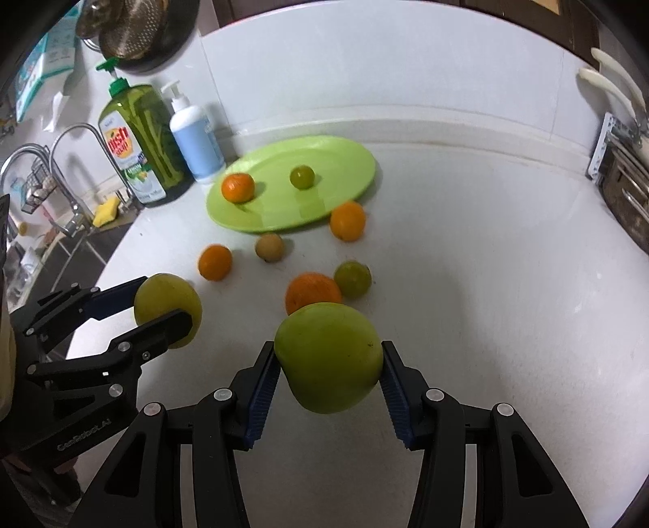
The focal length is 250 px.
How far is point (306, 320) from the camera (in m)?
0.100
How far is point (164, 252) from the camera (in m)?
0.274
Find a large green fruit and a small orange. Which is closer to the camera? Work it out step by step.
Large green fruit: pixel (327, 347), depth ≈ 9.1 cm
Small orange: pixel (309, 288), depth ≈ 16.4 cm
Compare the depths: 9.1 < 16.4
Answer: large green fruit
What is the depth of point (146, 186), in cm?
31.3
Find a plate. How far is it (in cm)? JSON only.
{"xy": [343, 165], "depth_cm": 29.9}
